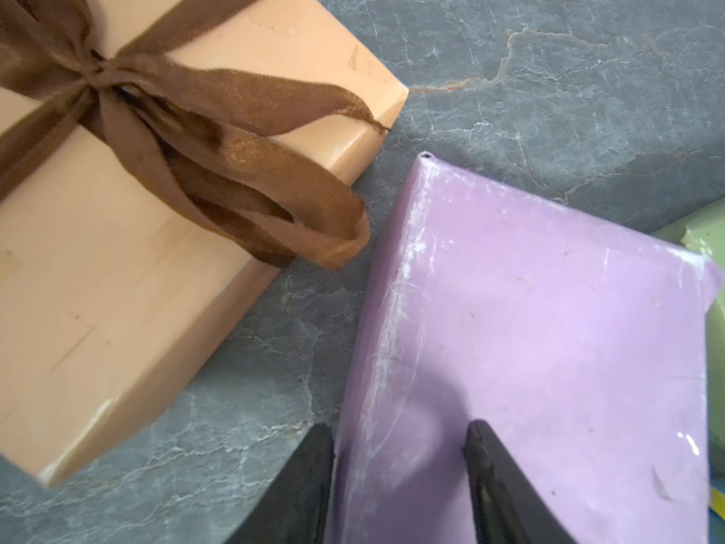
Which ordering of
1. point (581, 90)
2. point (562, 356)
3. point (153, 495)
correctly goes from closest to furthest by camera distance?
point (562, 356) < point (153, 495) < point (581, 90)

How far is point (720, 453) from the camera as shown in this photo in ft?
0.50

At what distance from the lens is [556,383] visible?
0.296 ft

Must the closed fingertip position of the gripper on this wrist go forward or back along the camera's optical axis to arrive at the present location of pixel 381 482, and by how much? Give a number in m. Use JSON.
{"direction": "back", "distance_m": 0.018}

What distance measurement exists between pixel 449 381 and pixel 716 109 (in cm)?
36.5

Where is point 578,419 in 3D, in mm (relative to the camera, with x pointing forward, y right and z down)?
(89, 67, 43)

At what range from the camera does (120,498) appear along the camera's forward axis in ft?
0.48

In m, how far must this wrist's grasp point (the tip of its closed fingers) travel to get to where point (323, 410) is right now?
0.07

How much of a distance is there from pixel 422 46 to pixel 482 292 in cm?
18.6

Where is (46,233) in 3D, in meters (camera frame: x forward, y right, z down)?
(0.100, -0.092, -0.011)

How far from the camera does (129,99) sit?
0.10m

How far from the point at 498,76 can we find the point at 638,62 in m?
0.14

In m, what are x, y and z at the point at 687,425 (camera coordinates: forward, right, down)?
(0.092, 0.109, 0.048)

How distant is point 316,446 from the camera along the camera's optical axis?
8.3 cm

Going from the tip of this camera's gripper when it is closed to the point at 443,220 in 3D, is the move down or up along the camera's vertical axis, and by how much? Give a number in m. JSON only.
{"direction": "up", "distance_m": 0.065}

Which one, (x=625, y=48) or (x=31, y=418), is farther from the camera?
(x=625, y=48)

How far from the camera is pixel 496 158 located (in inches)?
7.81

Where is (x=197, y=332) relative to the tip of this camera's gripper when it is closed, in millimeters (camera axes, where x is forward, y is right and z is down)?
(15, -65, -30)

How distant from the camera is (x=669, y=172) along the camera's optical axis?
0.22m

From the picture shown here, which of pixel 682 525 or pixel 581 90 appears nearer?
pixel 682 525

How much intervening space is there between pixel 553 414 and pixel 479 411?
0.03 metres

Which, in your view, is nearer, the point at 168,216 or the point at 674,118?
the point at 168,216

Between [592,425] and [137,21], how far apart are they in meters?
0.19

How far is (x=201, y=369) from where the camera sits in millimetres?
158

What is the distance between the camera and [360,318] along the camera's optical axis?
16.7 cm

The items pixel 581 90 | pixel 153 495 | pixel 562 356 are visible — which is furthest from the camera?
pixel 581 90

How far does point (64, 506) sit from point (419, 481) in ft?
0.53
